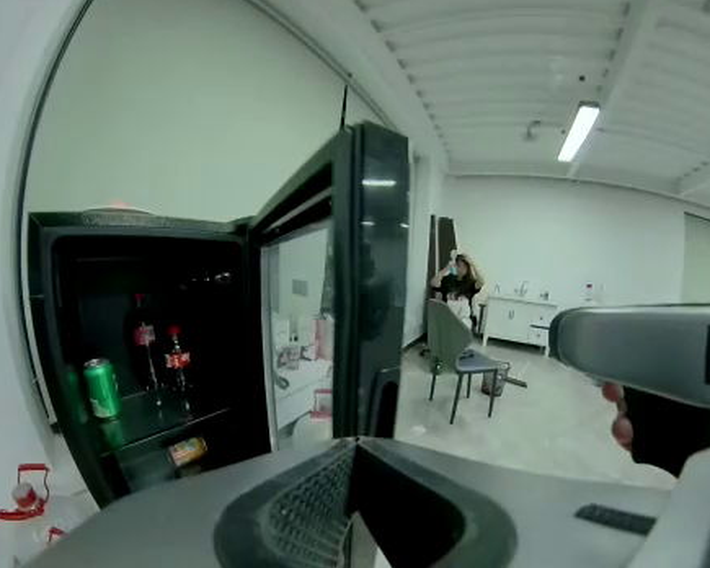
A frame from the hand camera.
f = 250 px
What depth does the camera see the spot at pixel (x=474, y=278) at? about 2.6 m
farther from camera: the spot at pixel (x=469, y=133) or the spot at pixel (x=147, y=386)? the spot at pixel (x=469, y=133)
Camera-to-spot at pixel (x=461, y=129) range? about 2.9 m
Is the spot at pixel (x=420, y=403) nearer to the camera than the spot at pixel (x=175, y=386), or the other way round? the spot at pixel (x=175, y=386)
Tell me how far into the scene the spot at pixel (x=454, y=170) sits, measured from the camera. about 3.8 m
